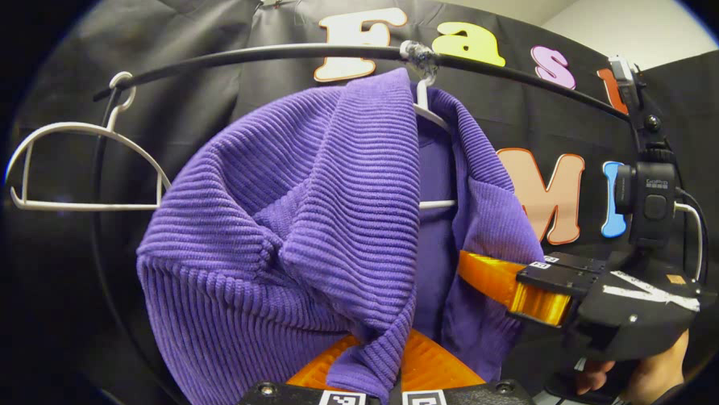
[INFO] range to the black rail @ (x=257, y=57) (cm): 19.1
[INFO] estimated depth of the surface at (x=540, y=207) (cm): 51.2
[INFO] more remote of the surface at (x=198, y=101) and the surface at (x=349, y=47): surface at (x=198, y=101)
